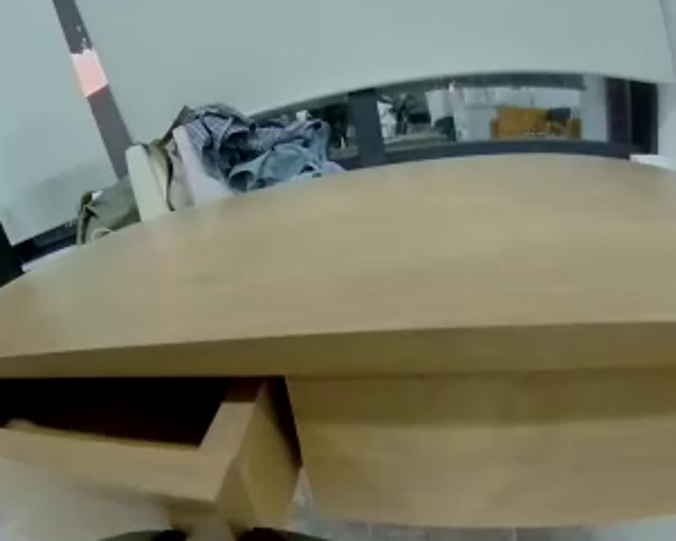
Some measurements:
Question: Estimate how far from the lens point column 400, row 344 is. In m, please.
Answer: 0.095 meters

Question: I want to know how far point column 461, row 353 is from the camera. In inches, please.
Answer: 3.7 inches

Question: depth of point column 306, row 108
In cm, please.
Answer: 103.4 centimeters

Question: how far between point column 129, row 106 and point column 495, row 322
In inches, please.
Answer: 53.0 inches

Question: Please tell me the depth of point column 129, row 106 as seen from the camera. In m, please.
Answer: 1.036 meters

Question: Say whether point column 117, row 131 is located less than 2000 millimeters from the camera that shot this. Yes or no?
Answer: Yes

